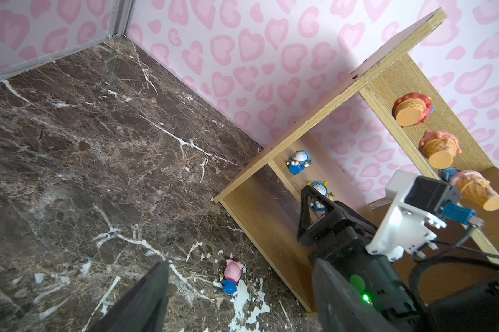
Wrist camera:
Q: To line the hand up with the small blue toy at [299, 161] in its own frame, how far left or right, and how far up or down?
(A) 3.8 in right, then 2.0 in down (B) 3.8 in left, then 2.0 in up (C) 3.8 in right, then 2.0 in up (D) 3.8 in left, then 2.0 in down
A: A
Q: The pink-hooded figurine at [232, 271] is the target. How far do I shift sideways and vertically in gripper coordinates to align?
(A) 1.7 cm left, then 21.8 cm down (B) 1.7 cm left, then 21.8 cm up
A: A
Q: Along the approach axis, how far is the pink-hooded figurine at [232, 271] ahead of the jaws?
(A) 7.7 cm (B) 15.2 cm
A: B
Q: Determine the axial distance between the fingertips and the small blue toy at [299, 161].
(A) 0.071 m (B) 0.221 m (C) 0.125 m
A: B
